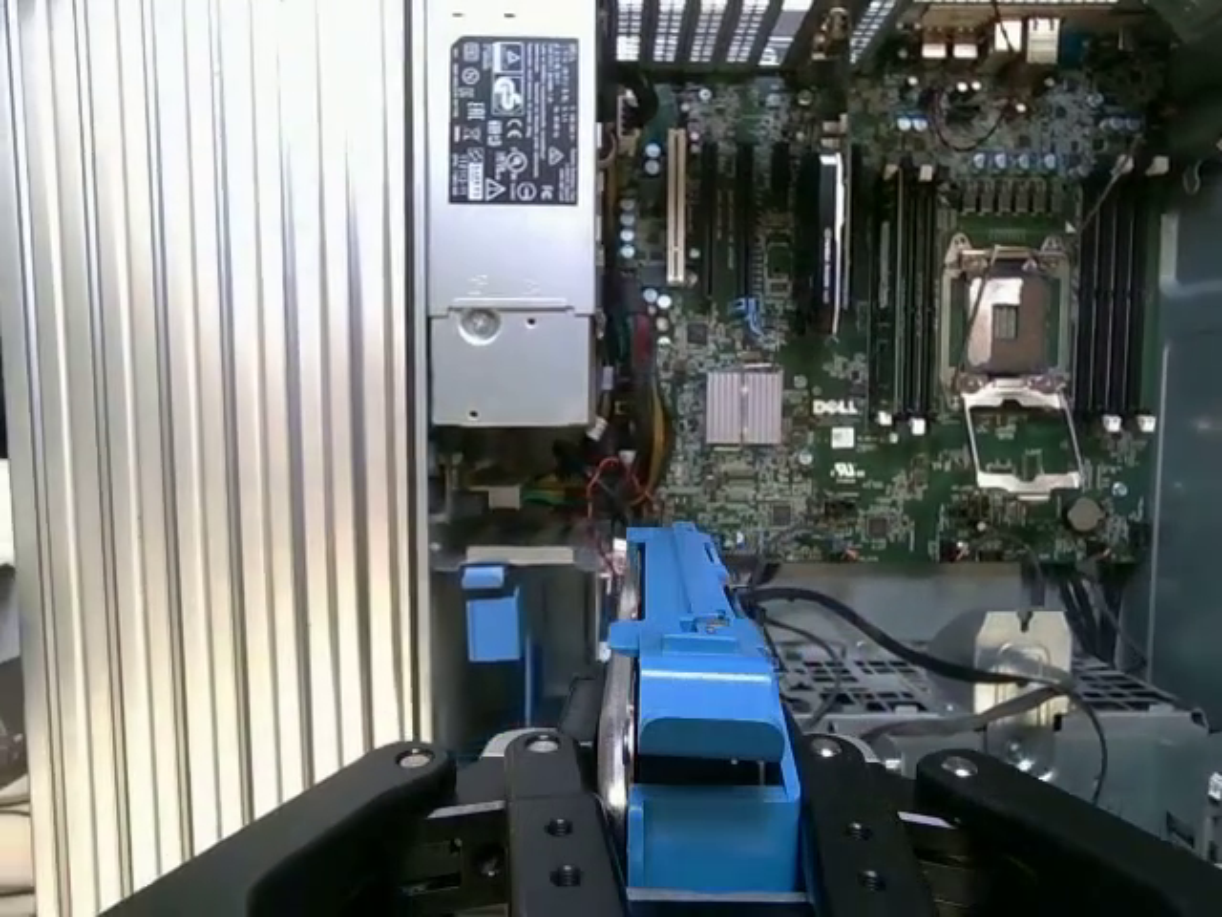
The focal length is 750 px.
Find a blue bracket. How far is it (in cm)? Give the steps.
Location: (493, 602)
Endpoints: (488, 564), (498, 661)
Size in pixels = √((498 - 488)² + (661 - 564)²) = 98 px
Physical size ≈ 4.1 cm
Depth = focal length × physical size / size in pixels = 750 × 4.1 / 98 = 31.4 cm
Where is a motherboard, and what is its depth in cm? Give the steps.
Location: (898, 295)
Endpoints: (632, 308), (1156, 308)
Size in pixels = 1156 - 632 = 524 px
Physical size ≈ 31.3 cm
Depth = focal length × physical size / size in pixels = 750 × 31.3 / 524 = 44.8 cm
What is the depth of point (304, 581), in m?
0.47
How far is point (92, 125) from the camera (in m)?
0.45
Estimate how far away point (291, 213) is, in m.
0.45
